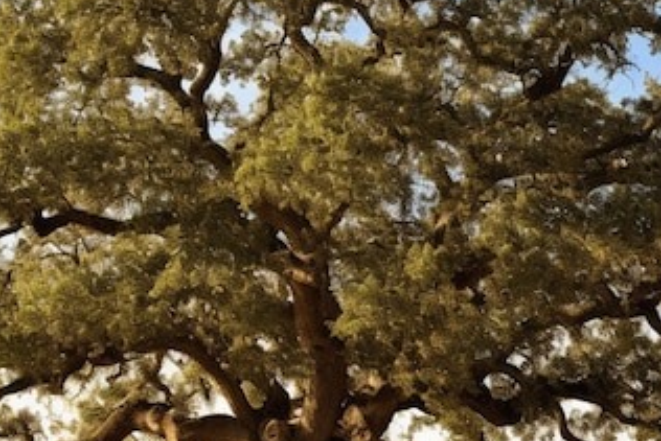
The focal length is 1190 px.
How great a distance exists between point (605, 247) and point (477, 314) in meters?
2.03

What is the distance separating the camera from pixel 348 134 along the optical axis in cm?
1671

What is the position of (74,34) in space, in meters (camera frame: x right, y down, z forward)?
(-4.08, -2.96, 19.11)

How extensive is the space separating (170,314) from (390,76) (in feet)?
16.5

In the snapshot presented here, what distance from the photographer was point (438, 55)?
67.4 feet

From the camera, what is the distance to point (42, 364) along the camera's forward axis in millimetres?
18406

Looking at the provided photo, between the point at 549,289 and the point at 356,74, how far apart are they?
4210mm

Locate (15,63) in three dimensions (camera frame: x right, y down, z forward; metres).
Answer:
(-5.03, -2.50, 19.16)

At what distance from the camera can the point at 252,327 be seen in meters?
17.9

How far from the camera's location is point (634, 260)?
18209 mm

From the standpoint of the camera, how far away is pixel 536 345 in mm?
21410

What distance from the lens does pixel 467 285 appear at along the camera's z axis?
63.7ft

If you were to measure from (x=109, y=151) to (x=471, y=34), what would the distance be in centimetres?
649

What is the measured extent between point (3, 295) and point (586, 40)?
10.2m

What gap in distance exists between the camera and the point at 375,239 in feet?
64.3

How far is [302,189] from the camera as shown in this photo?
1699cm

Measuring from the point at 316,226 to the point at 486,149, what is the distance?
2962mm

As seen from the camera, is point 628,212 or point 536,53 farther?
point 536,53

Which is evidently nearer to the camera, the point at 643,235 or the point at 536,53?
the point at 643,235

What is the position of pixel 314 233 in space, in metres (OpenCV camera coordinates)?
(-0.26, 0.21, 19.45)
